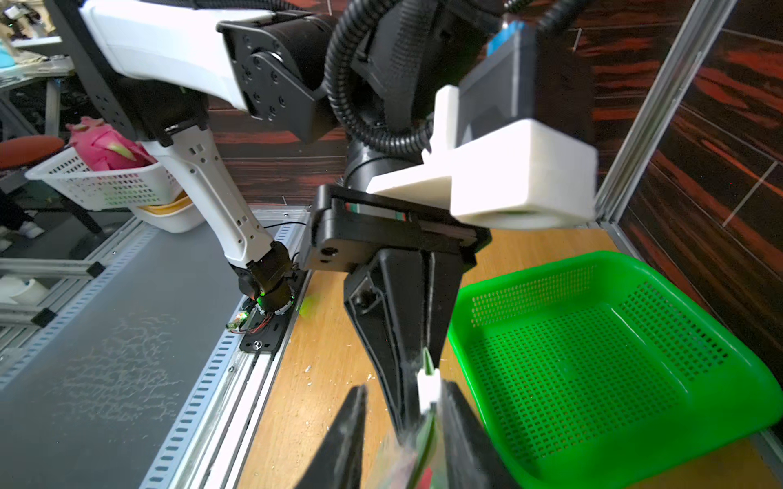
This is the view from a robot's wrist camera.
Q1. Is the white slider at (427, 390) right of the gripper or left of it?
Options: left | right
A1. right

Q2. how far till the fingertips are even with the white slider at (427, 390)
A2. 1.5 centimetres

